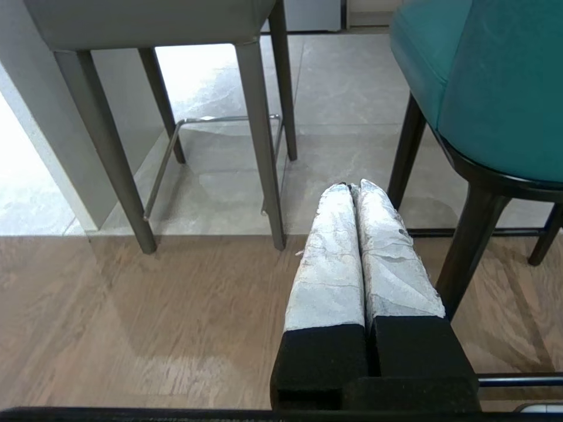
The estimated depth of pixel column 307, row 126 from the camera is 1465 mm.
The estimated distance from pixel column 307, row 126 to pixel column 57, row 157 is 835 mm.
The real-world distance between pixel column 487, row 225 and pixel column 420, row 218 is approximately 671 mm.
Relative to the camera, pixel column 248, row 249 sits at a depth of 1016 mm.
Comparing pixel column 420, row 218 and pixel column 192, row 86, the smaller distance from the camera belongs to pixel column 420, row 218.
